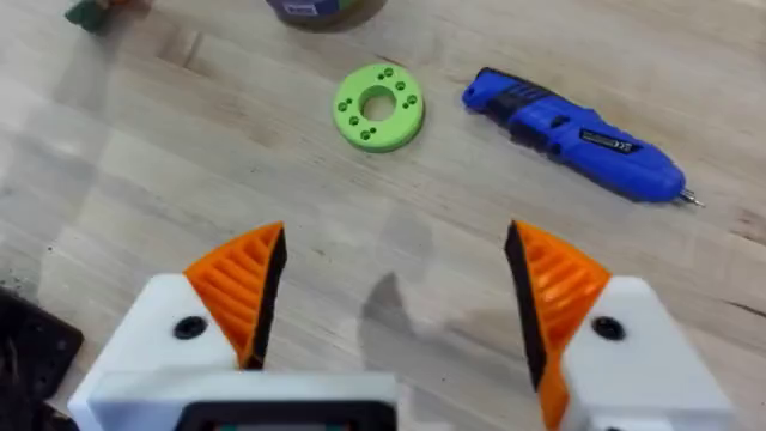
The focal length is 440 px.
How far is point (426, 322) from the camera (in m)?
0.40
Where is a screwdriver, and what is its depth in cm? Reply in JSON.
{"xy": [559, 127], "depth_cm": 38.4}
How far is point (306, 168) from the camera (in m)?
0.45
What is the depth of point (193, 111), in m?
0.47
